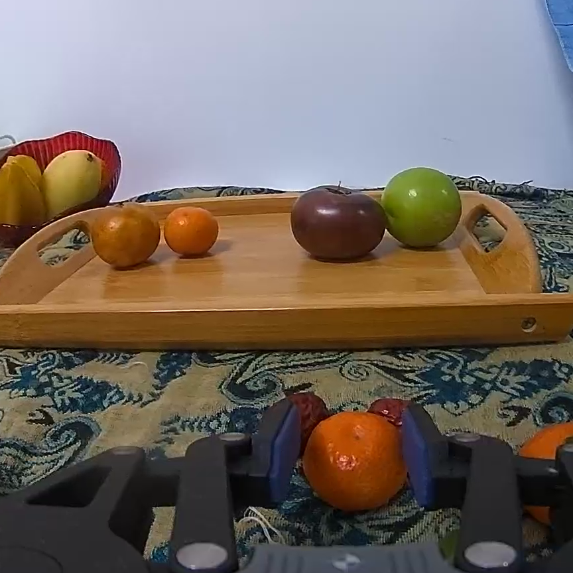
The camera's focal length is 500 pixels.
Input: Moving the wooden tray at column 300, row 304 toward the green apple: is that a move to the left or to the right in this view?
1) left
2) right
Output: 2)
Input: Should the tangerine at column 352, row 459 go down or up in the frame in order to reach the green apple?
1) down
2) up
Output: 2)
Input: Does the dark purple fruit at column 337, row 223 measure more than 4.1cm in width?
1) Yes
2) No
Output: 1)
Input: Does sliding the tangerine across to the green apple bring it closer to the camera or take it farther from the camera?
1) farther
2) closer
Output: 1)
Input: With respect to the picture, does the wooden tray at column 300, row 304 head down or up to reach the green apple?
1) up
2) down
Output: 1)
Input: Is the green apple skinnier than 9cm?
1) No
2) Yes
Output: 2)
Input: Considering only the vertical axis of the image, is the dark purple fruit at column 337, row 223 down or up from the tangerine?
1) down
2) up
Output: 2)
